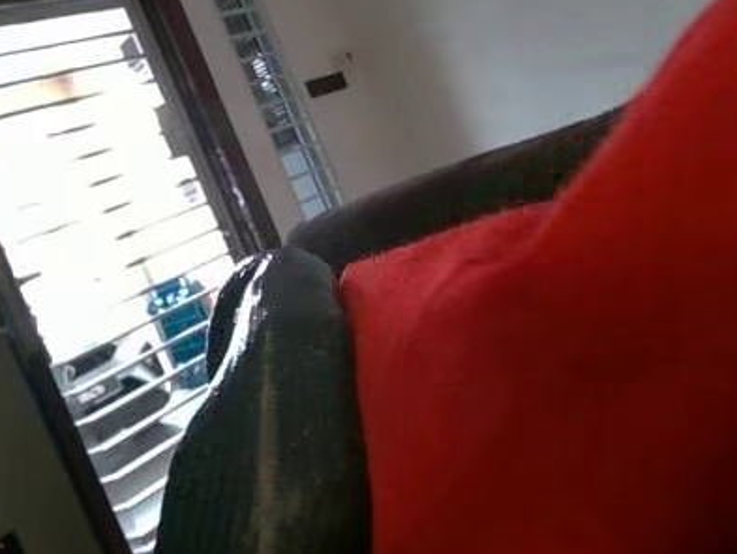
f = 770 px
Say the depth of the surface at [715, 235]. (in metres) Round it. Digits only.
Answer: 0.07
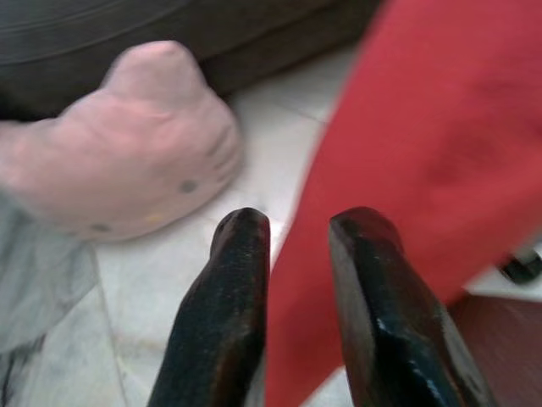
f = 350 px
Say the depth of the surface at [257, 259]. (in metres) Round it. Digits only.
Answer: 0.07
